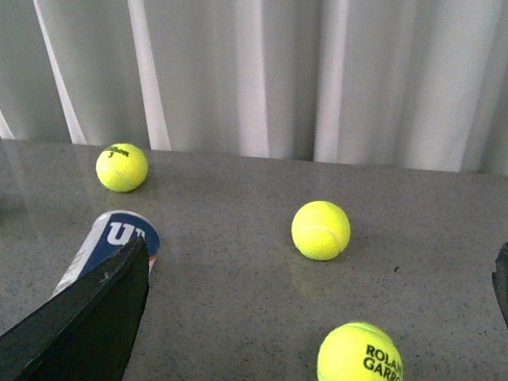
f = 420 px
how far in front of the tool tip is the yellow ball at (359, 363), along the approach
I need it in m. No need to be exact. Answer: 0.11 m
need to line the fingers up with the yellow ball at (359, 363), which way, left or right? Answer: right
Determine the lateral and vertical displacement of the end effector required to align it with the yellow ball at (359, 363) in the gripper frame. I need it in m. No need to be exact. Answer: right: 0.05 m and down: 0.21 m
